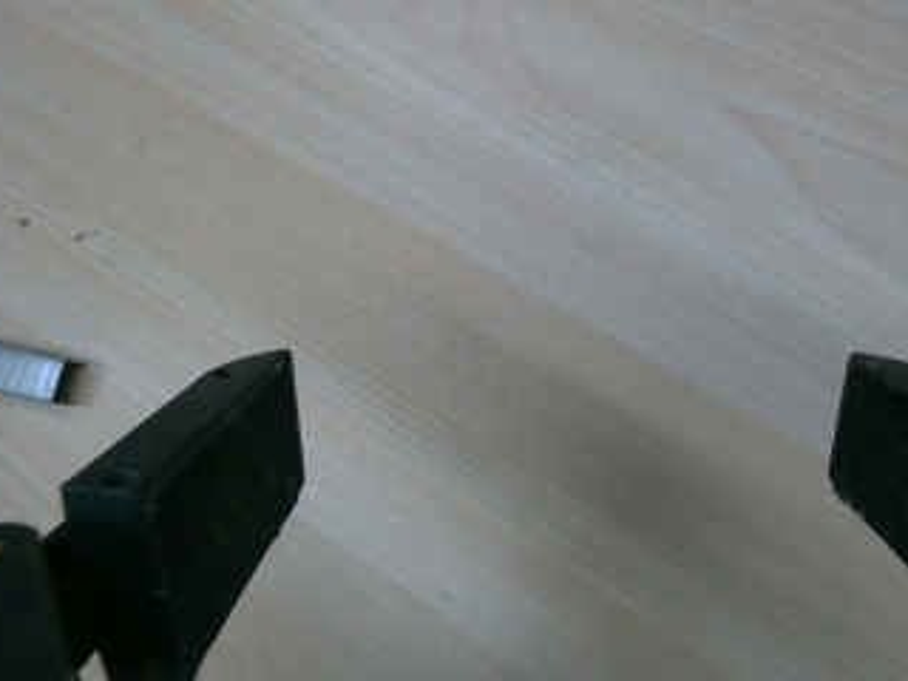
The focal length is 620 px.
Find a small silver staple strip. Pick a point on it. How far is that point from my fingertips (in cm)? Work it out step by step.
Where the fingertips would meet: at (561, 376), depth ~ 11.2 cm
Small silver staple strip: at (7, 370), depth ~ 16.8 cm
Forward = object depth - fingertip depth = 16.8 - 11.2 = 5.6 cm
Right of the fingertips ~ -14.7 cm
Down from the fingertips ~ 0.2 cm
Straight-line distance = sqrt(forward**2 + right**2 + down**2) = sqrt(5.6**2 + (-14.7)**2 + 0.2**2) = 15.7 cm
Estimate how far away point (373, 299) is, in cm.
16.7
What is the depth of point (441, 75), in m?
0.176
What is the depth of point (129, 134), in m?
0.185
